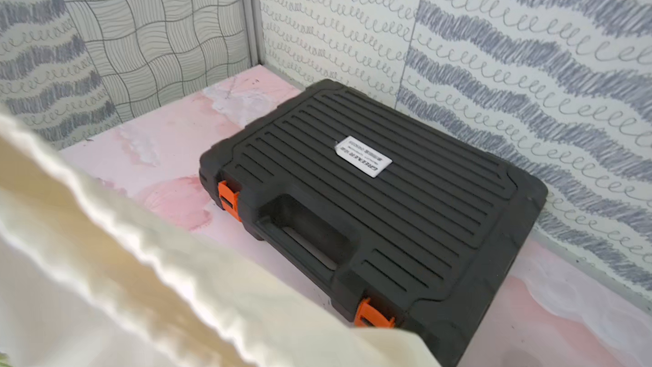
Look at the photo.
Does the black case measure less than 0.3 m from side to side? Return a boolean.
False
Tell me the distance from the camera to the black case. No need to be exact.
0.32 m.
